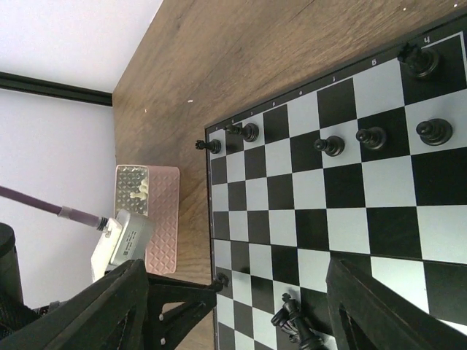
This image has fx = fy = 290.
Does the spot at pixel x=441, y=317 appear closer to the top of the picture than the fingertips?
Nope.

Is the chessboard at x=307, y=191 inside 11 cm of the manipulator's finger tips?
Nope.

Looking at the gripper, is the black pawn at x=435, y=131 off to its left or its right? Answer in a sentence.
To line up with the black pawn at x=435, y=131, the gripper must shift right.

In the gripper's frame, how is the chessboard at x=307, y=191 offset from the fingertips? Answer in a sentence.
The fingertips will meet the chessboard at x=307, y=191 after a gripper-frame move of 6 cm right, 4 cm down and 14 cm forward.

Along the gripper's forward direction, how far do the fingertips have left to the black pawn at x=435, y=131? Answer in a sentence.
The approach-axis offset between the TCP and the black pawn at x=435, y=131 is 8 cm.

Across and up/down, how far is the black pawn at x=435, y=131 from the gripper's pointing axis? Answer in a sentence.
The alignment correction needed for the black pawn at x=435, y=131 in the gripper's frame is 11 cm right and 3 cm up.

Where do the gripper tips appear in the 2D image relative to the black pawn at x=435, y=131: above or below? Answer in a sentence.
In the 2D image, the gripper tips are below the black pawn at x=435, y=131.

